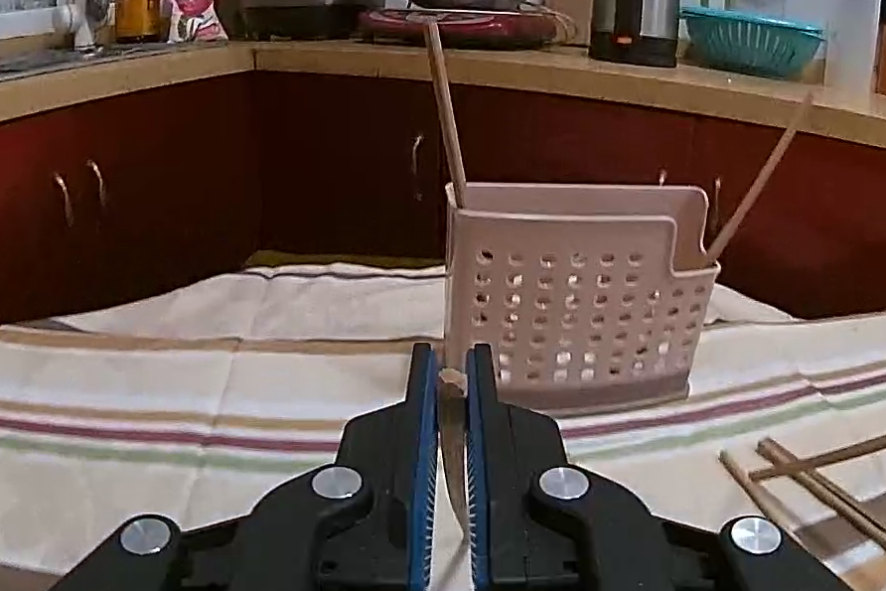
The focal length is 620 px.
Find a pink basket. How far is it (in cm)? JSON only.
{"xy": [587, 286], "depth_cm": 37.1}
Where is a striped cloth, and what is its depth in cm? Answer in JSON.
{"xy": [195, 398], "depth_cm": 39.1}
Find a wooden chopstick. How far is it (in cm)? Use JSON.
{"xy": [829, 493], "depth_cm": 30.8}
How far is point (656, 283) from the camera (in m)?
0.378
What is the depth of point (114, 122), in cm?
74.3
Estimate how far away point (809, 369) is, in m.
0.449
